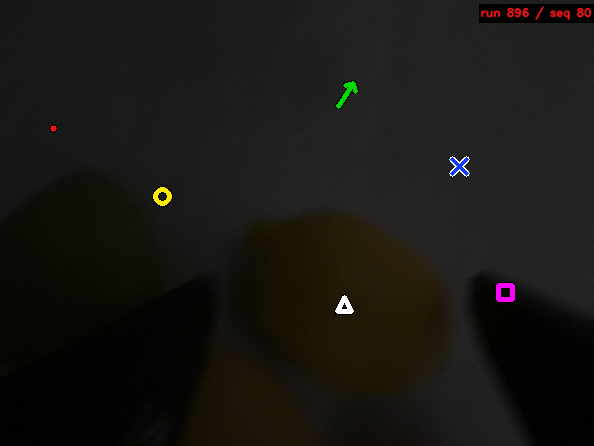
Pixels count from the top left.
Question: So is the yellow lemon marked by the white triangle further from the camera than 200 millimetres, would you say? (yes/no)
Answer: No.

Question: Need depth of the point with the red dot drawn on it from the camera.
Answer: In this image, the depth of the point with the red dot drawn on it is roughly 144 millimetres.

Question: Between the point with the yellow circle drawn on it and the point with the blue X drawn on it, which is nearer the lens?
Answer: Of the point with the blue X drawn on it and the point with the yellow circle drawn on it, the camera is closer to the point with the yellow circle drawn on it.

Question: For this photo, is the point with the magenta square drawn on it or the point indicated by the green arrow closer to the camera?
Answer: Of the point indicated by the green arrow and the point with the magenta square drawn on it, the one nearer the lens is the point with the magenta square drawn on it.

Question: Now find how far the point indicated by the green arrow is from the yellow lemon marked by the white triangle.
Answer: The distance separating the yellow lemon marked by the white triangle and the point indicated by the green arrow is roughly 105 millimetres.

